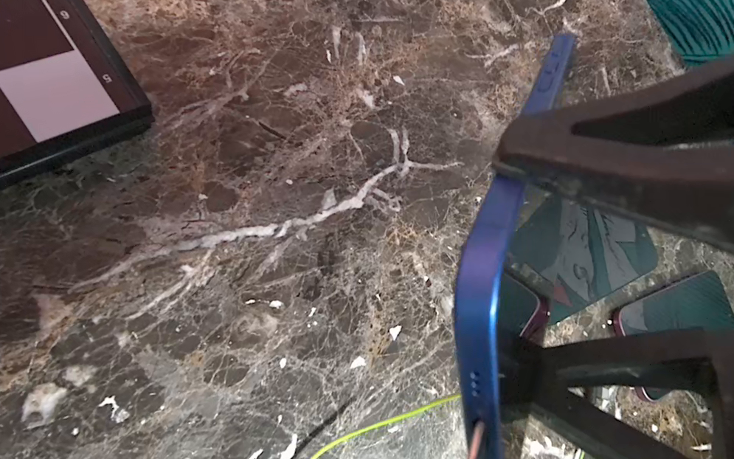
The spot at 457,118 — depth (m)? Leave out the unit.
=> 0.36
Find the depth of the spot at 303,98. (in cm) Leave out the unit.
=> 32
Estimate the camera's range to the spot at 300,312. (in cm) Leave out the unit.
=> 28
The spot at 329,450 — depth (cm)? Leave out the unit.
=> 27
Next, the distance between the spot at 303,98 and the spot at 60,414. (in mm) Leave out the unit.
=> 192
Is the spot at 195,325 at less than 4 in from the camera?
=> no
